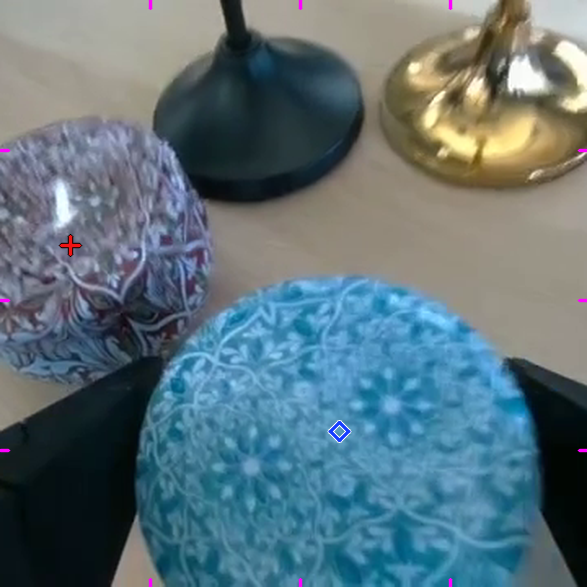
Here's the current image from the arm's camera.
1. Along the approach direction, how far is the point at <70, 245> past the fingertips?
roughly 1.0 centimeters
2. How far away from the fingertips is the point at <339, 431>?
roughly 3.3 centimeters
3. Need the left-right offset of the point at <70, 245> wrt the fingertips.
left 5.5 centimeters
